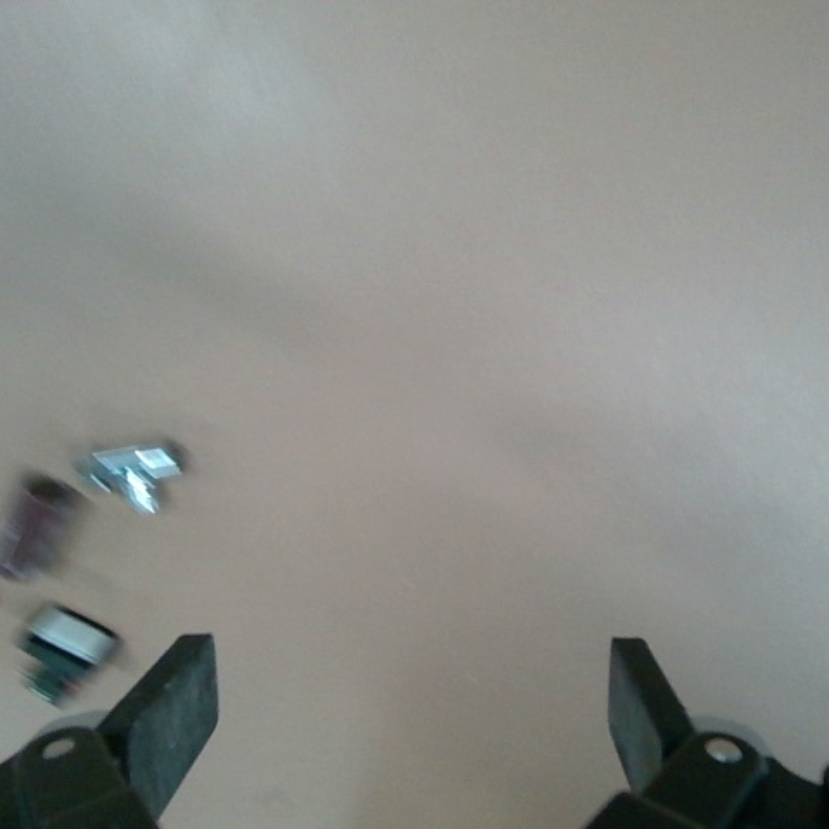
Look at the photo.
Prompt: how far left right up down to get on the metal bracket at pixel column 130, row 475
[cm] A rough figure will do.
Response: 19 cm to the left, then 1 cm up.

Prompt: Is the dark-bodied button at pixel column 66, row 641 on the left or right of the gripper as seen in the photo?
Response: Left.

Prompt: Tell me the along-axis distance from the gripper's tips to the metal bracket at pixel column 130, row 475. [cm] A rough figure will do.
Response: 24 cm.

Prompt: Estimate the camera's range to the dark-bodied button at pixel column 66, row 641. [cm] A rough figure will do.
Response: 43 cm.

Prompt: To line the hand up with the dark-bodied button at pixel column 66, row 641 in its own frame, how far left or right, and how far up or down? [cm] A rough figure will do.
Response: 24 cm to the left, then 10 cm down.

